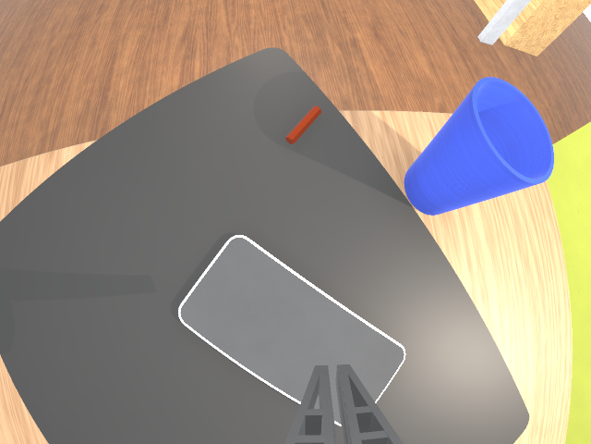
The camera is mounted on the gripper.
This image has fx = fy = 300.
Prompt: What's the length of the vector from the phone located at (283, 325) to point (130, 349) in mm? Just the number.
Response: 117

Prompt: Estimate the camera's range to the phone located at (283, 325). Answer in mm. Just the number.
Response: 195

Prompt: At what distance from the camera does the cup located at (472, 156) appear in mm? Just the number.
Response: 142

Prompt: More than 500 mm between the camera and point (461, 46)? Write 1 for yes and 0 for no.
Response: 1

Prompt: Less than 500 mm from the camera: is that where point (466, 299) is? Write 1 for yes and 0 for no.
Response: 1

